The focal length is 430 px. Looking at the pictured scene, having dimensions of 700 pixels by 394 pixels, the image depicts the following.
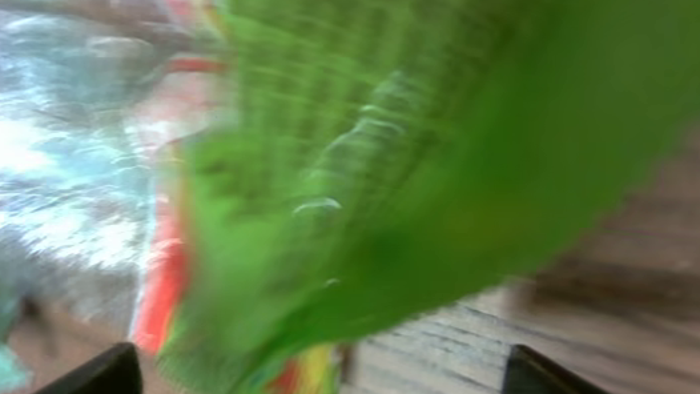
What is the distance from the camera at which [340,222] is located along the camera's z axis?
104mm

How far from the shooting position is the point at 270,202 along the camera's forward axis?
0.105 m

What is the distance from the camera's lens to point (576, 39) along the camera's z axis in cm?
7.9

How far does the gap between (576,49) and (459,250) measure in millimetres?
46

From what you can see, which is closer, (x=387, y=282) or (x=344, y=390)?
(x=387, y=282)

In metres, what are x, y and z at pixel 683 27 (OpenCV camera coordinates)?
(0.054, -0.028, 0.075)

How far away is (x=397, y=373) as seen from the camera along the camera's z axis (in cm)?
12.3

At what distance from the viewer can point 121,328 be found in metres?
0.157

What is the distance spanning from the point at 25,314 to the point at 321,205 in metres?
0.160

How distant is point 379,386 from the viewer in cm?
12.7

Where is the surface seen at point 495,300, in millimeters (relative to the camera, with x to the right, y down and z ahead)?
(35, 25, 105)

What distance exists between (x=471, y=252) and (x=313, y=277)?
0.126ft

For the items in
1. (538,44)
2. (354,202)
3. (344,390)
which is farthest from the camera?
(344,390)

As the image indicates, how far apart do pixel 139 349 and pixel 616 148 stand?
0.545ft

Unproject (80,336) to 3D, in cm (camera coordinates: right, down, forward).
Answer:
(-11.2, 5.8, 16.9)

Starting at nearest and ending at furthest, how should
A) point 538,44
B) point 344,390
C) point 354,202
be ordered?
point 538,44 < point 354,202 < point 344,390

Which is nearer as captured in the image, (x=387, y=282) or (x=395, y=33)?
(x=395, y=33)

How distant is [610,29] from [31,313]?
0.220m

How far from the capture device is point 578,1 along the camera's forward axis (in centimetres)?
7.7

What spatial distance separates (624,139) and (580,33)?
0.021 metres

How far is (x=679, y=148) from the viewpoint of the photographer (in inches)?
3.25

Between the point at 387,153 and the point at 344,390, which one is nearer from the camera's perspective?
the point at 387,153

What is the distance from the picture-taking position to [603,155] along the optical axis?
85 mm
